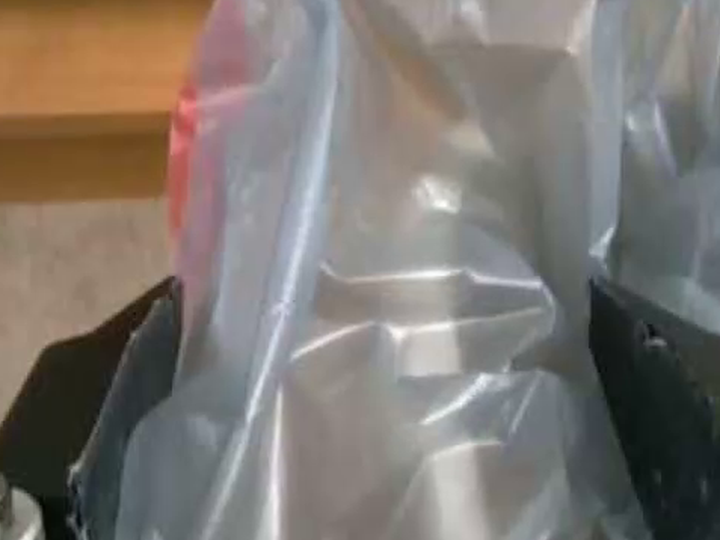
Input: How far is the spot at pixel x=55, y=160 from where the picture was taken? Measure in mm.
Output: About 455 mm
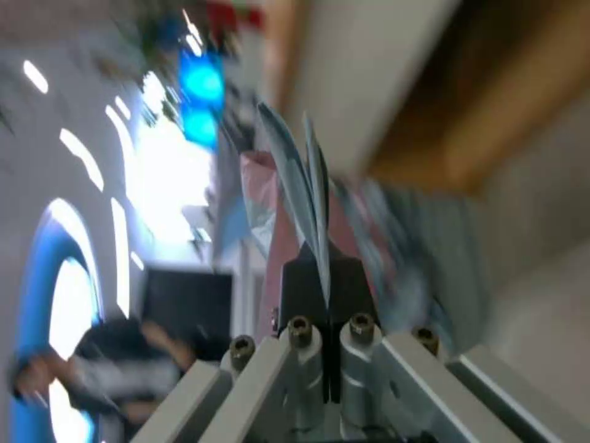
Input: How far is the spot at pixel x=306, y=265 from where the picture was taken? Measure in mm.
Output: About 125 mm
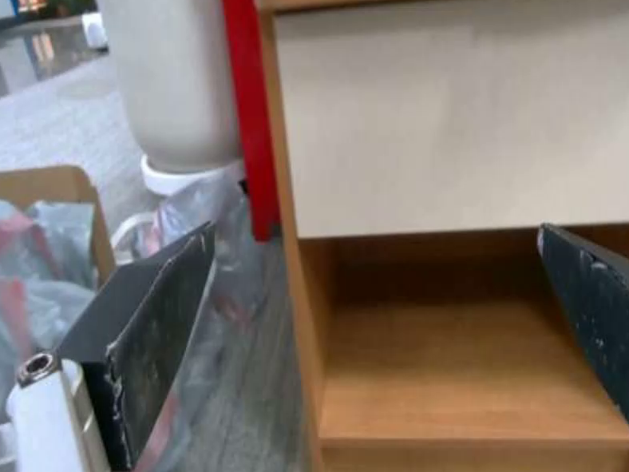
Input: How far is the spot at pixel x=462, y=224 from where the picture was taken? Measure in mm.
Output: About 335 mm
